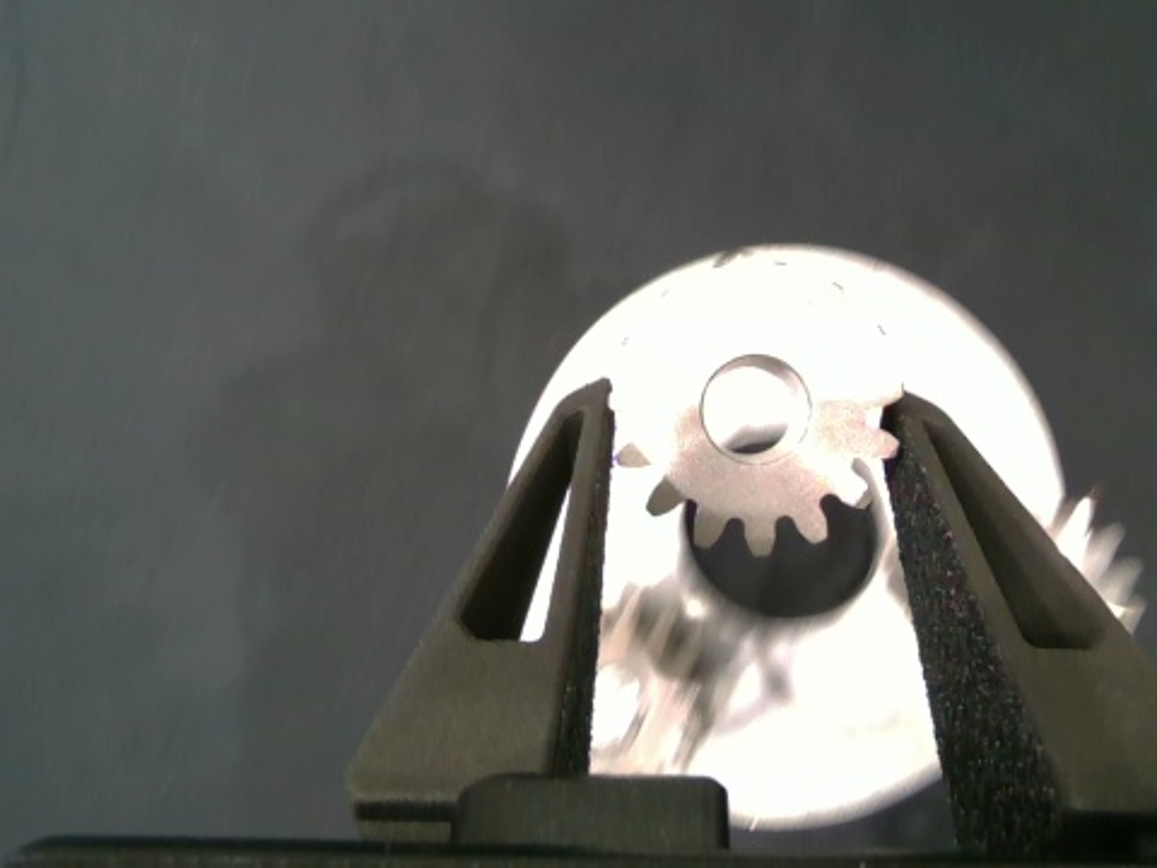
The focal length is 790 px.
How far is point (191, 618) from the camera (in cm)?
20.5
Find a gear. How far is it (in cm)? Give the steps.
Pixel: (738, 350)
Endpoints: (696, 511), (823, 281)
Size in the image = √((823 − 696)² + (511 − 281)²) = 263 px
Physical size ≈ 3.7 cm
Depth = focal length × physical size ÷ size in the image = 790 × 3.7 ÷ 263 = 11.1 cm
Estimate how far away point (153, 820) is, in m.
0.200
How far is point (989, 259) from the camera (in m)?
0.208
